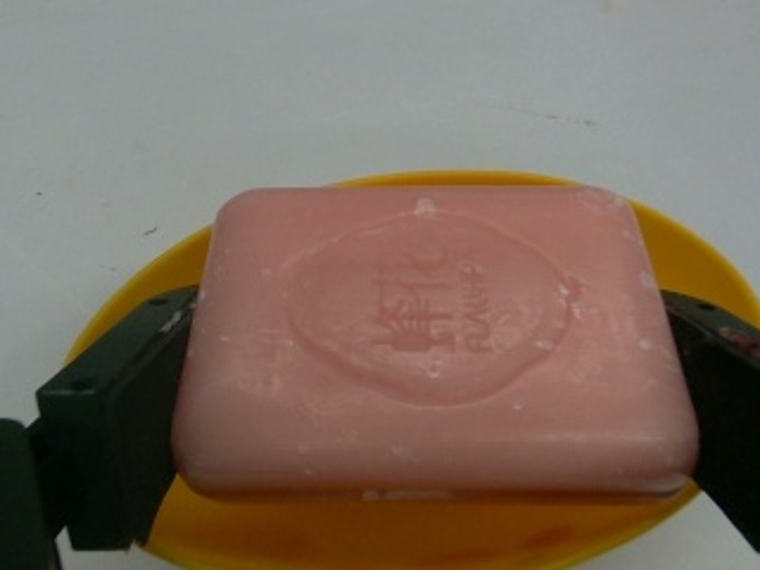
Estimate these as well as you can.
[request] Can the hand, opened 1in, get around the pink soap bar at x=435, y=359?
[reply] No
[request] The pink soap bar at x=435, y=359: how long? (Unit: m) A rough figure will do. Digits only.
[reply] 0.07
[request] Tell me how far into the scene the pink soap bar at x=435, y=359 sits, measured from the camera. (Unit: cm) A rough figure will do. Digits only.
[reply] 7
